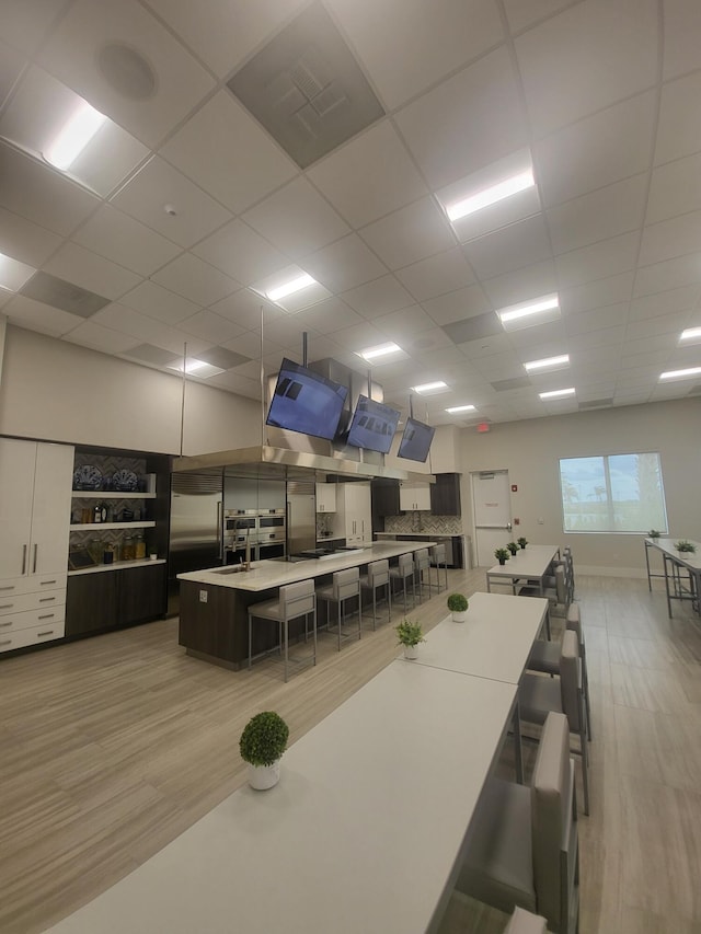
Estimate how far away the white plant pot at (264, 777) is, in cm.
114.1
